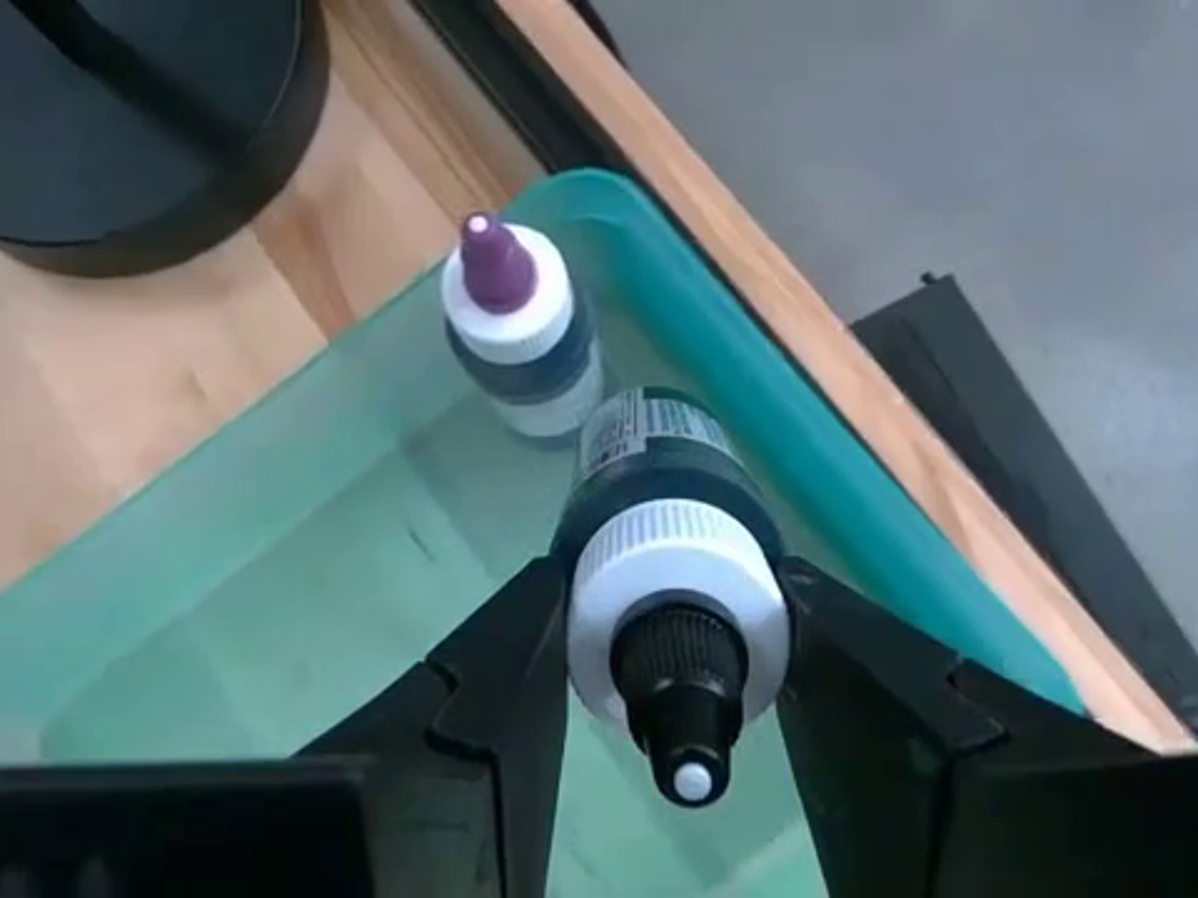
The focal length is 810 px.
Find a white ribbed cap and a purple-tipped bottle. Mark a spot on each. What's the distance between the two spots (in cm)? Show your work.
White ribbed cap: pixel (677, 545), depth: about 9.0 cm
Purple-tipped bottle: pixel (512, 308), depth: about 16.8 cm
Difference across the image: about 4.8 cm
Depth difference = 16.8 - 9.0 = 7.8 cm
Total distance = sqrt(difference across the image^2 + depth difference^2) = sqrt(4.8^2 + 7.8^2) = 9.2 cm
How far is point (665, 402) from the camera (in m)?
0.139
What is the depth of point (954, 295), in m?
0.622
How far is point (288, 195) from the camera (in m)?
0.288
